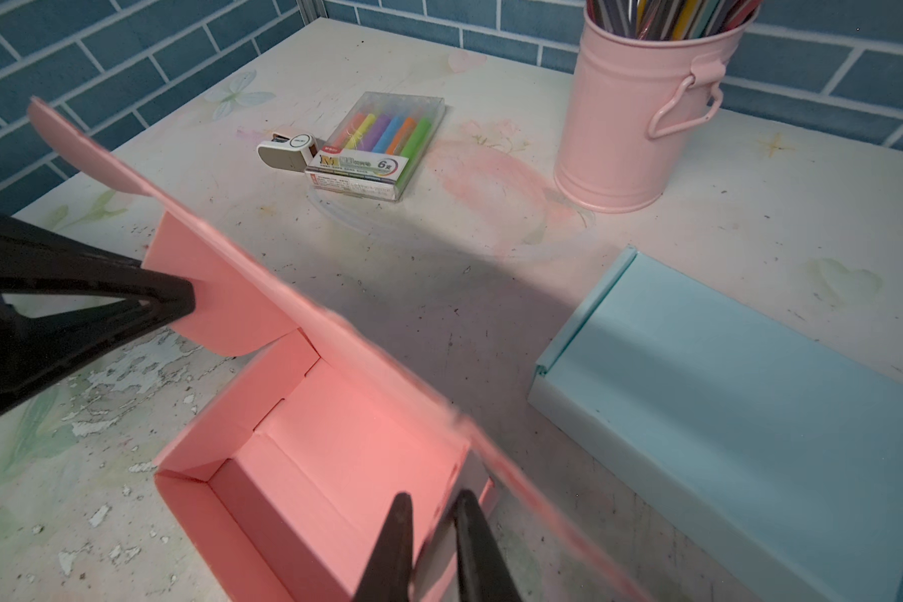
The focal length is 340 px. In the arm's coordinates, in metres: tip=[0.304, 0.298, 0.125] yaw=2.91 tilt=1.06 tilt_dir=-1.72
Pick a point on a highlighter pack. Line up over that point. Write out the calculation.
Highlighter pack: pixel (366, 161)
Where the gripper would land: (455, 533)
Gap right in the picture ≈ -0.072 m
Gap up in the picture ≈ 0.292 m
Picture right, in the arm's axes = (cos(yaw), sin(yaw)) = (cos(2.91), sin(2.91)) = (-0.973, 0.230)
Picture up, in the arm's axes = (-sin(yaw), cos(yaw)) = (-0.230, -0.973)
Move = gap right × picture right + gap up × picture up = -0.072 × (-0.973, 0.230) + 0.292 × (-0.230, -0.973) = (0.003, -0.301) m
Goal = tip + move = (0.304, 0.298) + (0.003, -0.301) = (0.307, -0.003) m
Length of the move = √(0.003² + (-0.301)²) = 0.301 m
Lined up before the move (within 0.02 m)? 0.301 ≥ 0.02, so no
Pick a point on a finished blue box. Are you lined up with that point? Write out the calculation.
Finished blue box: pixel (744, 427)
Where the gripper would land: (455, 533)
Gap right in the picture ≈ 0.139 m
Gap up in the picture ≈ 0.036 m
Picture right, in the arm's axes = (cos(yaw), sin(yaw)) = (cos(2.91), sin(2.91)) = (-0.973, 0.230)
Picture up, in the arm's axes = (-sin(yaw), cos(yaw)) = (-0.230, -0.973)
Move = gap right × picture right + gap up × picture up = 0.139 × (-0.973, 0.230) + 0.036 × (-0.230, -0.973) = (-0.144, -0.003) m
Goal = tip + move = (0.304, 0.298) + (-0.144, -0.003) = (0.160, 0.295) m
Length of the move = √((-0.144)² + (-0.003)²) = 0.144 m
Lined up (within 0.02 m)? 0.144 ≥ 0.02, so no
